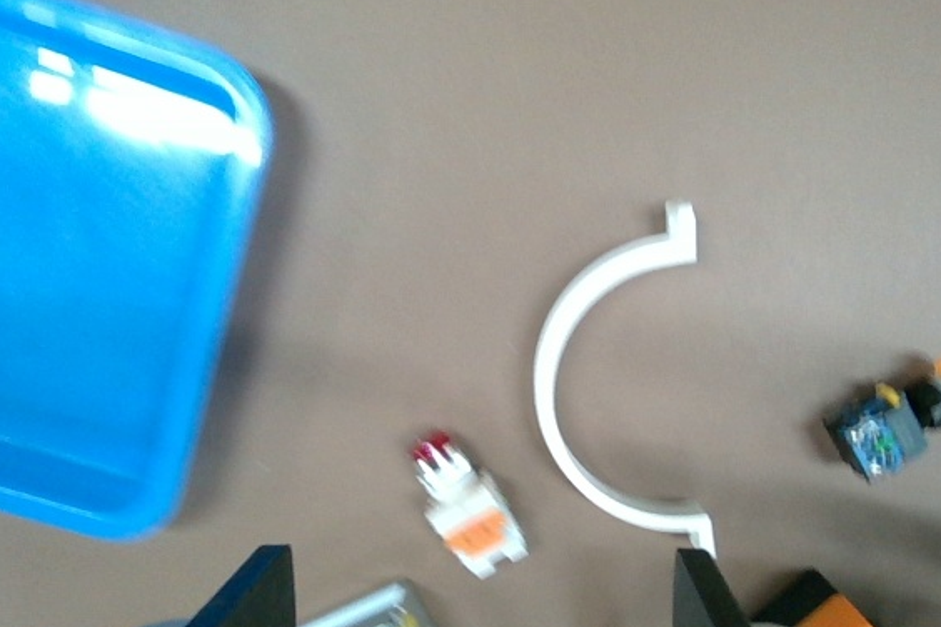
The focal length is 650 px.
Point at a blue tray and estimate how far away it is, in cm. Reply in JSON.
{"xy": [127, 132], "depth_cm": 33.9}
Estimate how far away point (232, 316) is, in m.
0.356
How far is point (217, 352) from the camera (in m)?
0.361
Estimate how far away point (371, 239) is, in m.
0.353
